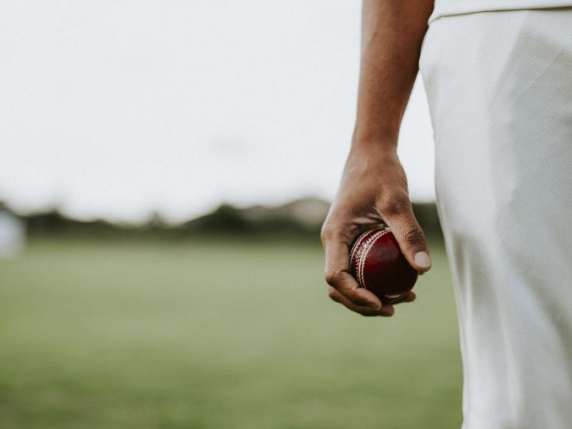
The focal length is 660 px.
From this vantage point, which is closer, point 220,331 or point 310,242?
point 220,331

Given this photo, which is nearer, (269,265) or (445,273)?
(445,273)

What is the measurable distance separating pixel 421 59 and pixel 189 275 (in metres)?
14.9

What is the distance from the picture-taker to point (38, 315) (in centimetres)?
827

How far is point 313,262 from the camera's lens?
21857 mm

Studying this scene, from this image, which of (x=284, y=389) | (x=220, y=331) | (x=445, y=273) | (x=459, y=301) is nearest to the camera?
(x=459, y=301)

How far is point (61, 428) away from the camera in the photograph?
336 centimetres

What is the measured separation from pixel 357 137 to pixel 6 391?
3762 mm

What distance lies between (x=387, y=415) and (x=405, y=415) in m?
0.10

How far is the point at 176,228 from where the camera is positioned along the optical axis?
38.2 m

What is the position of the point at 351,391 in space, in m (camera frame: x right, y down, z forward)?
(0.41, 1.12, 4.14)

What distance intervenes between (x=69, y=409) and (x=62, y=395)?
14.2 inches

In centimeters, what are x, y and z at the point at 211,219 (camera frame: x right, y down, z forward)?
(-422, 30, 3758)

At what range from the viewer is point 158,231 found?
128 ft

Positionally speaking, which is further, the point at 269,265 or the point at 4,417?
the point at 269,265

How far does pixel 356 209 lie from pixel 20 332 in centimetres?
643

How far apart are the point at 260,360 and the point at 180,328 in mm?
2014

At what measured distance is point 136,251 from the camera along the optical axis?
28.6 m

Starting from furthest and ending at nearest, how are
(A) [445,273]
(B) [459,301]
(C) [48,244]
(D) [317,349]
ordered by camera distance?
(C) [48,244]
(A) [445,273]
(D) [317,349]
(B) [459,301]

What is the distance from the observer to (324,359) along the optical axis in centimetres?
537

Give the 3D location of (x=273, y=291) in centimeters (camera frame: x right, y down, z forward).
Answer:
(-22, 142, 1212)

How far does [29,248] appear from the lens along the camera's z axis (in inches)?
1255

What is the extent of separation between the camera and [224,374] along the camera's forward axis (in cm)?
477
